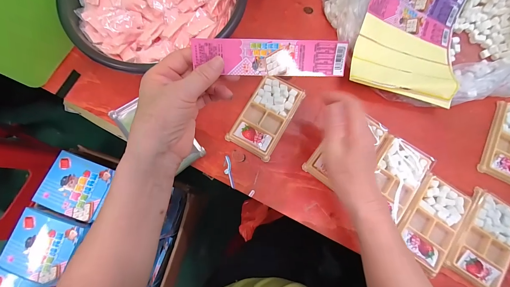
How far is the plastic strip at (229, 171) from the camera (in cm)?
37.8
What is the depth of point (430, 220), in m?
0.356
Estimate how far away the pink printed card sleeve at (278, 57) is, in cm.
26.0
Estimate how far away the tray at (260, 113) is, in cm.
39.6
